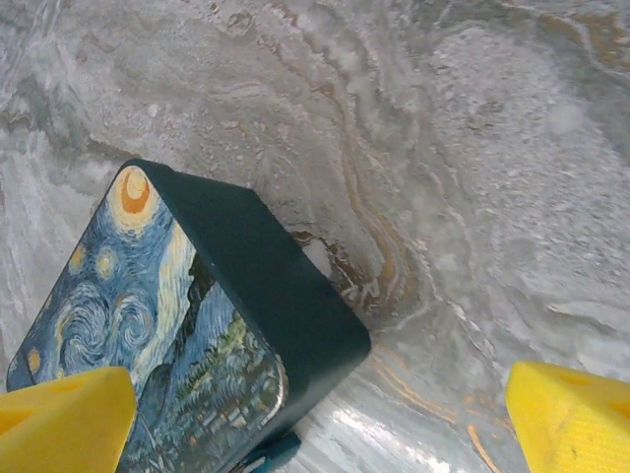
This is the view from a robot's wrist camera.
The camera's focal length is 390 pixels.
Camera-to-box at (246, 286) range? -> The camera depth at the box at (246, 286) is 14.5 centimeters.
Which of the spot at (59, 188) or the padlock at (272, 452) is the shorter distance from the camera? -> In the comparison between the spot at (59, 188) and the padlock at (272, 452), the closer to the camera is the padlock at (272, 452).
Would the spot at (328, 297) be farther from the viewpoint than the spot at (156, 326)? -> yes
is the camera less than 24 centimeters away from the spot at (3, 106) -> no
